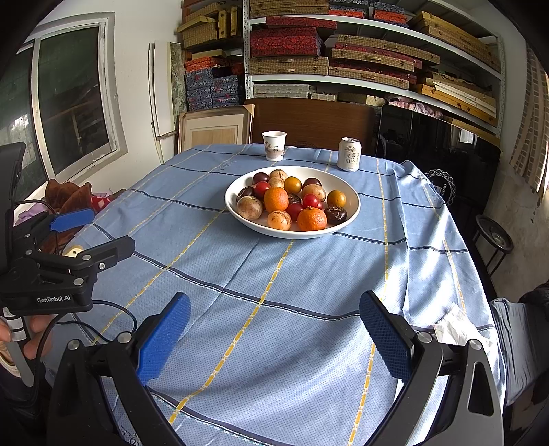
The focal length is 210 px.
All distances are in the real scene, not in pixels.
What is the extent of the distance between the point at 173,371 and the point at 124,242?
144mm

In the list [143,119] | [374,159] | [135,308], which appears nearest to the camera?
[135,308]

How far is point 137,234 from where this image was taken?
14.21 inches

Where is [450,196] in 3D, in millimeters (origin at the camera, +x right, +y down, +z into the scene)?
(1189, -258, 1056)

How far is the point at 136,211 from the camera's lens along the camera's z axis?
0.423m

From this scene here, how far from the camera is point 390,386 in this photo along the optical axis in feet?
0.512

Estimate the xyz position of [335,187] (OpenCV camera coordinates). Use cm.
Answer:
(13.2, -10.3, 44.6)

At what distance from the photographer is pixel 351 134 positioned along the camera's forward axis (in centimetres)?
121.0

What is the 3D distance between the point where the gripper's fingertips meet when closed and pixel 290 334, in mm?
118

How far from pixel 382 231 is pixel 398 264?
9.9cm

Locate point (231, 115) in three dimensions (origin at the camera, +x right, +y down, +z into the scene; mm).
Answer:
(-324, -859, 1331)

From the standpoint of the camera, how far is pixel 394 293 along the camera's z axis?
0.244m

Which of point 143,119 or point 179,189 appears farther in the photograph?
point 143,119

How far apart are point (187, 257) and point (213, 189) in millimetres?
228

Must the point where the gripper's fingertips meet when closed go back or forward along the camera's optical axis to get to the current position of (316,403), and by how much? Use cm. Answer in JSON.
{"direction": "forward", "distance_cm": 2.5}

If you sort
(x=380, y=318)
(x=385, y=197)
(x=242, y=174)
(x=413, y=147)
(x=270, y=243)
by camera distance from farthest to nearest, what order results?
(x=413, y=147), (x=242, y=174), (x=385, y=197), (x=270, y=243), (x=380, y=318)

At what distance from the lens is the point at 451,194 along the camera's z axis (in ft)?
3.441

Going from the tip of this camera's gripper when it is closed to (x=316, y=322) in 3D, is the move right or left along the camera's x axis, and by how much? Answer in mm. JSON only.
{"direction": "right", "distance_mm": 47}

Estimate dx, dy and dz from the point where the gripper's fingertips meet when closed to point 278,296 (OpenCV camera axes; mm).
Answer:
(2, 43, 132)

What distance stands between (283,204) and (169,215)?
0.247 metres

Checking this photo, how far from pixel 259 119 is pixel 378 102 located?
0.849m

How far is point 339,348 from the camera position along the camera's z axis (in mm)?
189

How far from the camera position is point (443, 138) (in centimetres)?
90.1

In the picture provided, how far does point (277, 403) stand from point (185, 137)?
178.4cm

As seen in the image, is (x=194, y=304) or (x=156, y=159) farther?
(x=156, y=159)

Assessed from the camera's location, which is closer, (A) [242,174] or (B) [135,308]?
(B) [135,308]

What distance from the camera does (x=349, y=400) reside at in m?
0.153
